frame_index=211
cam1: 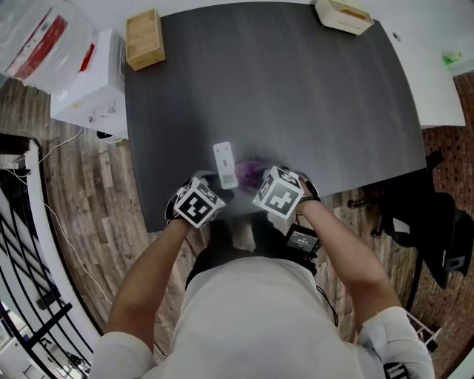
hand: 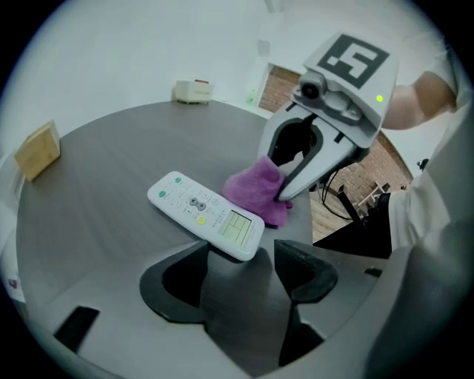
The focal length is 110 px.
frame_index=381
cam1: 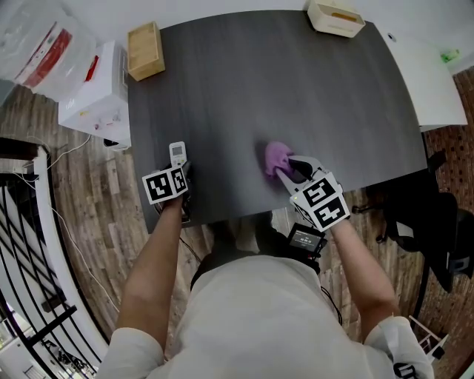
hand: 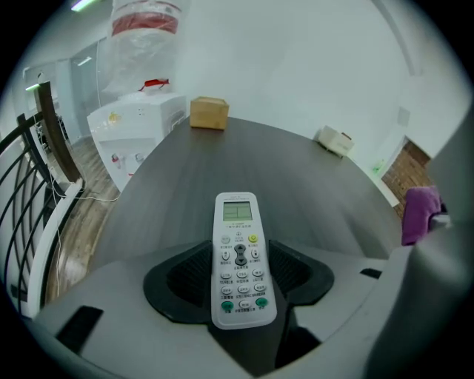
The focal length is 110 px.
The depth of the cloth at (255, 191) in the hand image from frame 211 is 10.2 centimetres.
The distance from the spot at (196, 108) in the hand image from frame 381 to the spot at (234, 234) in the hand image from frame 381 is 35.3 centimetres.
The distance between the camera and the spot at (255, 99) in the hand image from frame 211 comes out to 142.1 centimetres.
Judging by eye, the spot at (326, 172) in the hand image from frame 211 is 8.7 centimetres from the camera.
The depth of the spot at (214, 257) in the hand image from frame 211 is 9.4 centimetres.
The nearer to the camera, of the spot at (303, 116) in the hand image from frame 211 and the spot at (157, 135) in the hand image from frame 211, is the spot at (303, 116) in the hand image from frame 211.
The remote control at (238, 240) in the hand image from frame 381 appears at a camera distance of 9.3 centimetres.
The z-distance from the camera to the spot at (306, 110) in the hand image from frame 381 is 51.4 centimetres.
